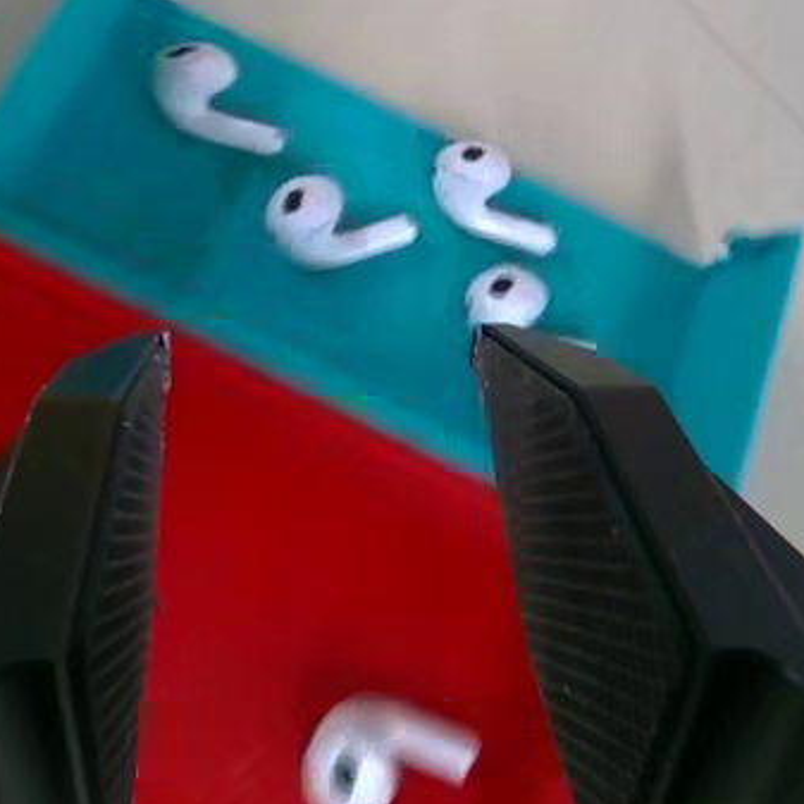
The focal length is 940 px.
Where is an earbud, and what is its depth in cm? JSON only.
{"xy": [473, 172], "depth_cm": 21.2}
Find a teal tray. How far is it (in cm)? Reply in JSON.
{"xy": [161, 187], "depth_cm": 20.6}
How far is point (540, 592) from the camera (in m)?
0.082
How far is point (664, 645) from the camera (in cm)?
6.0
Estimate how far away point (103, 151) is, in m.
0.207
